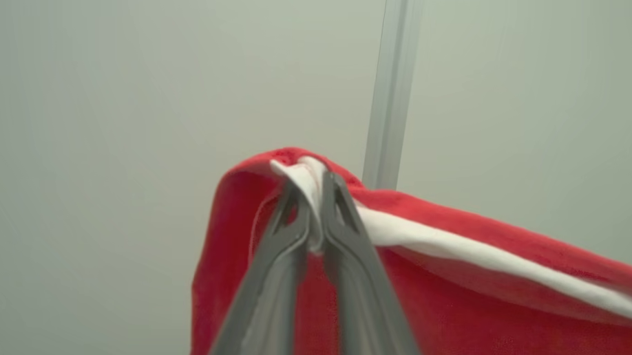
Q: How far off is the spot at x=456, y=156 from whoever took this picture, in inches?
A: 25.5 inches
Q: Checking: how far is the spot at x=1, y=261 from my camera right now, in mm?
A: 425 millimetres
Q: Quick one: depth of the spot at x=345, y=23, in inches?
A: 20.4 inches
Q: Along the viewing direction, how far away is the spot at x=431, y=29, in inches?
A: 22.6 inches
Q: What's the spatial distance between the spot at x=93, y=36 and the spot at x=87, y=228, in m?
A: 0.258 metres
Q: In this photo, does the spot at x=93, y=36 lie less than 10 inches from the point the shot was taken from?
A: no
